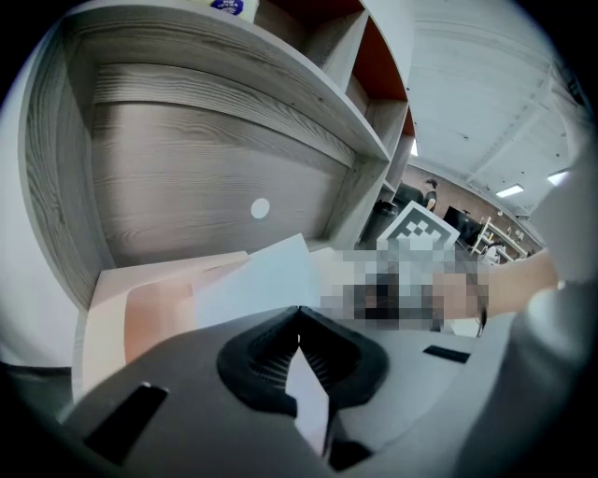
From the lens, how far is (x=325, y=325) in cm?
7.4

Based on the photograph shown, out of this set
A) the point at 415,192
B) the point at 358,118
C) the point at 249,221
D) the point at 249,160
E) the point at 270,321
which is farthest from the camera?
the point at 415,192

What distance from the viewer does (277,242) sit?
405 millimetres

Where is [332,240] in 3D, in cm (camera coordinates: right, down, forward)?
(12.7, 1.0, 53.7)

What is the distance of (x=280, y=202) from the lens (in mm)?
341

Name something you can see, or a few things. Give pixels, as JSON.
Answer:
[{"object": "sheet", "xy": [257, 276]}]

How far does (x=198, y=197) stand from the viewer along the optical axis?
210 mm

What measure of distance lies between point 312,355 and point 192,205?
0.272 m

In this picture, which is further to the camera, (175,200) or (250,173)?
(250,173)

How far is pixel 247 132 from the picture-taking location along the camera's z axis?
0.203m

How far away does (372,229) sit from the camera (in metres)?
0.535

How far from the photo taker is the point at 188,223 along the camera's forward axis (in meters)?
0.217

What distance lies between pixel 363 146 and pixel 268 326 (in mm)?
421

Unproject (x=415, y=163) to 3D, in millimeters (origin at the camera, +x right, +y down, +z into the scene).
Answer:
(3852, -2468, 3581)

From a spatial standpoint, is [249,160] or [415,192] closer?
[249,160]

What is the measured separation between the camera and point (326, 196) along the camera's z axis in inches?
17.78

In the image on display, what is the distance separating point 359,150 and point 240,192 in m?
0.366

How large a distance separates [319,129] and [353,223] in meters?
0.312
